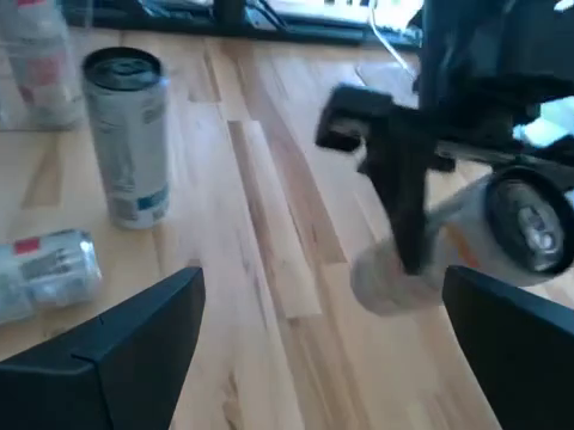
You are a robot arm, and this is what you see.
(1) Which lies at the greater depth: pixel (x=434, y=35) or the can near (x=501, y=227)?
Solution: Pixel (x=434, y=35).
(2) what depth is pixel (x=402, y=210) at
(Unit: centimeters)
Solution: About 21.3 centimeters.
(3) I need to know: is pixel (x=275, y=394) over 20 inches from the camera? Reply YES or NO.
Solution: NO.
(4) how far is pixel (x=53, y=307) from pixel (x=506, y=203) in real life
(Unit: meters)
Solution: About 0.306 meters.
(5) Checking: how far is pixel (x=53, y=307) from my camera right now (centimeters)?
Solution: About 28.9 centimeters.
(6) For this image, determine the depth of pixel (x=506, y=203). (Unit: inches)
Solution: About 7.2 inches.
